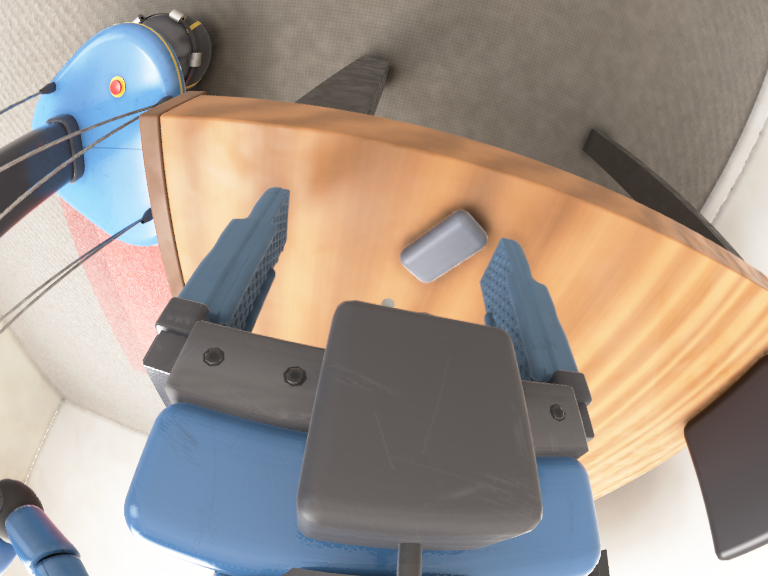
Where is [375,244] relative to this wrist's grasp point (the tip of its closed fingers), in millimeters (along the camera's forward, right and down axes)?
(30, -8, -1)

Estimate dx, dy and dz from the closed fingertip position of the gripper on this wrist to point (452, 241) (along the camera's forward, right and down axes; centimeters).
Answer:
(1.2, 3.0, 0.0)

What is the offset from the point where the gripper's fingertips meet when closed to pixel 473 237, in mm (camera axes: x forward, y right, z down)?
(10, 40, -2)

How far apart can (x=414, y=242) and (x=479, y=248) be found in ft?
0.11

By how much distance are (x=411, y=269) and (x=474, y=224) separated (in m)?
0.04

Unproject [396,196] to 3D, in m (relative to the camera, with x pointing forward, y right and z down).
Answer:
(0.167, 0.006, -0.044)

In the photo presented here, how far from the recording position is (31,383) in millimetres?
2054

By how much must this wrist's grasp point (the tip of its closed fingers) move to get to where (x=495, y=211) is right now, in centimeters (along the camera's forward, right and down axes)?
(1.2, 5.2, -1.6)

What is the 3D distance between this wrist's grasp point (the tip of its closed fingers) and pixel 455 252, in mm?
36

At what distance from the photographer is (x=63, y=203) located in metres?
0.98

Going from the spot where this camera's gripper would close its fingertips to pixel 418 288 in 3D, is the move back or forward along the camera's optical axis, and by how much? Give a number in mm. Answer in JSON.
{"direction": "forward", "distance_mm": 50}

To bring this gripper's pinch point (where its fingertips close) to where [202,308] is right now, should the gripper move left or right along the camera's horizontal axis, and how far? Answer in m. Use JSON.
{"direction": "left", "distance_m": 0.052}

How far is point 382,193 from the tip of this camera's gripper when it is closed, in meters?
0.03

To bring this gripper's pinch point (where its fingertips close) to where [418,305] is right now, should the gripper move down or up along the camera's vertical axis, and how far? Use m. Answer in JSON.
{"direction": "down", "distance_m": 0.033}

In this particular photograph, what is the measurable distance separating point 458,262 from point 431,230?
22mm

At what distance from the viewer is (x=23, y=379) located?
1944mm

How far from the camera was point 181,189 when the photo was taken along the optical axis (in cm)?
16.7

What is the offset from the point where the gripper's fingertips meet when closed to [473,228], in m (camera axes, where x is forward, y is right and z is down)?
(0.008, 0.039, -0.006)

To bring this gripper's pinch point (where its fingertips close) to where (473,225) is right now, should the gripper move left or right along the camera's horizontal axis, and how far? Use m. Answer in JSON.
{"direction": "right", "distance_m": 0.039}

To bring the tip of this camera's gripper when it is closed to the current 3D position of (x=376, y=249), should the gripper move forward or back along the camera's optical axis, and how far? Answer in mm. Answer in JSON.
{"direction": "forward", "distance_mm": 33}
